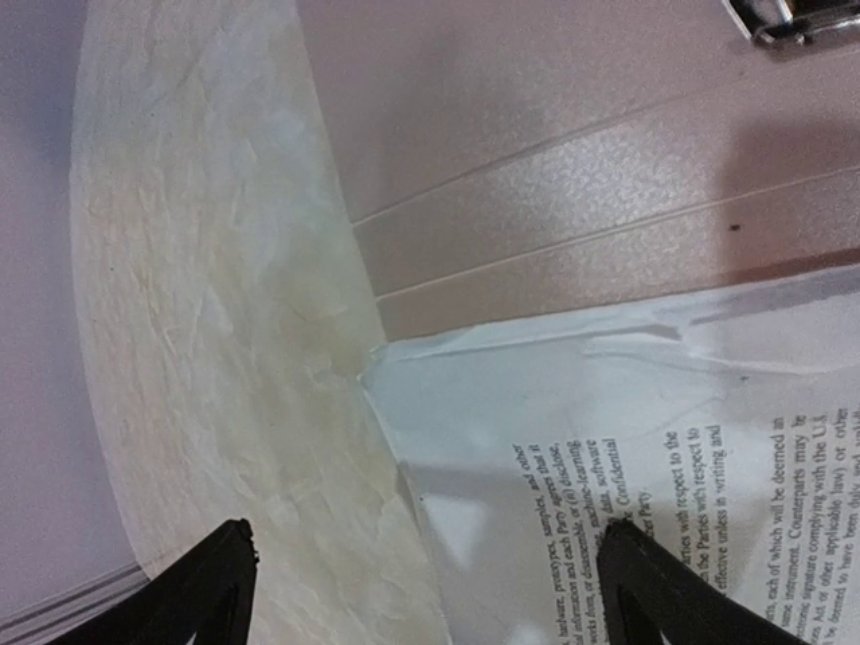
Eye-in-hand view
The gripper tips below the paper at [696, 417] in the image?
yep
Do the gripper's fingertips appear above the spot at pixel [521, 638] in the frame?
yep
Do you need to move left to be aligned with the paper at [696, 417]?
nope
